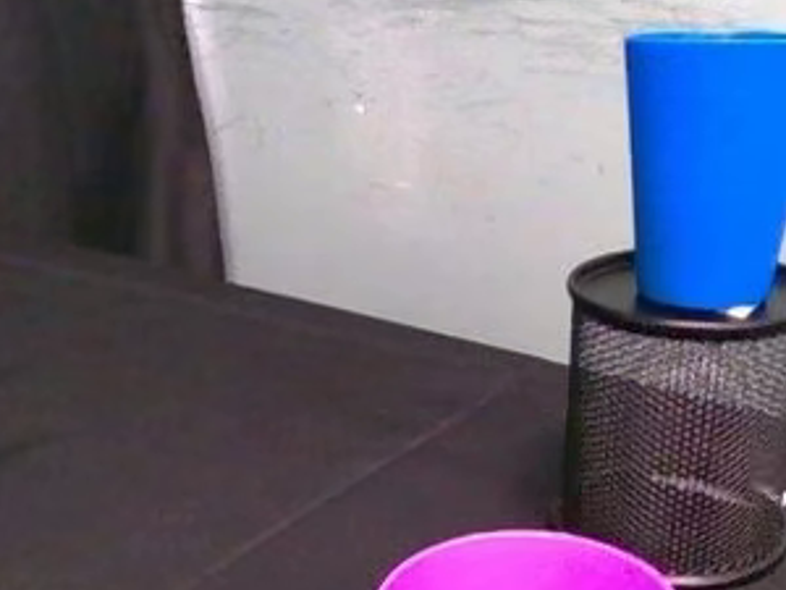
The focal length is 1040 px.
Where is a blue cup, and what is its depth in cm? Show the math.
Pixel: (719, 100)
Opposite edges: (723, 311), (729, 33)
Size in the image = √((729 − 723)² + (311 − 33)²) = 278 px
Physical size ≈ 8.4 cm
Depth = focal length × physical size / size in the image = 1040 × 8.4 / 278 = 31.4 cm
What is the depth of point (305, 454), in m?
0.458
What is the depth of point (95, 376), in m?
0.548
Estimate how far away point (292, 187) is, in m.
1.027
